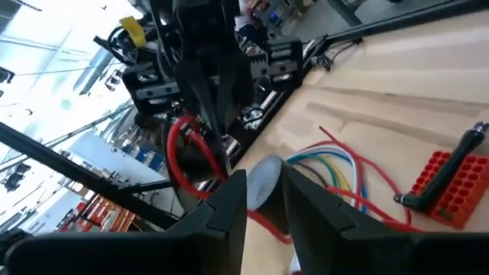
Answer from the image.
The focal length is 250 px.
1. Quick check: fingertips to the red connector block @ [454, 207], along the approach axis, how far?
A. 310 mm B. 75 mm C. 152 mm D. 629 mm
B
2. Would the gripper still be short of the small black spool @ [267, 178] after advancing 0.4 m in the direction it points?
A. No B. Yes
A
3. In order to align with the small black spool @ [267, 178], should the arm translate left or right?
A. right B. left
A
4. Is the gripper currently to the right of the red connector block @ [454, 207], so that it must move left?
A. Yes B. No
B
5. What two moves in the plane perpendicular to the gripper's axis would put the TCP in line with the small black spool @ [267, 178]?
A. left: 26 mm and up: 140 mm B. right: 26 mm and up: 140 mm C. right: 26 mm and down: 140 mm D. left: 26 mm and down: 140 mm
C
